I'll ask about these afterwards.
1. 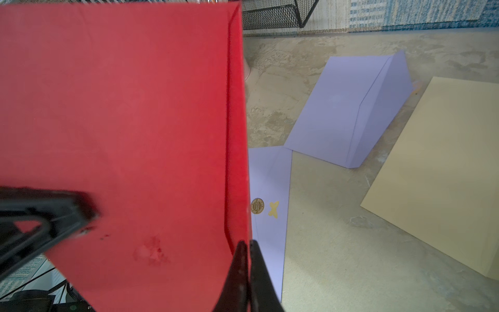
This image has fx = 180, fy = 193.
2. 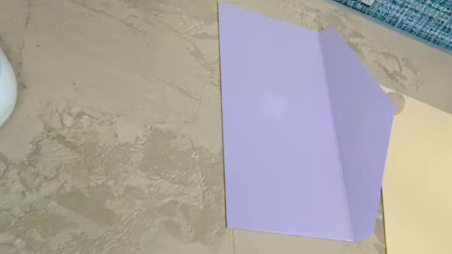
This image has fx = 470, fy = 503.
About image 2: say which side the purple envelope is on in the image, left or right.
right

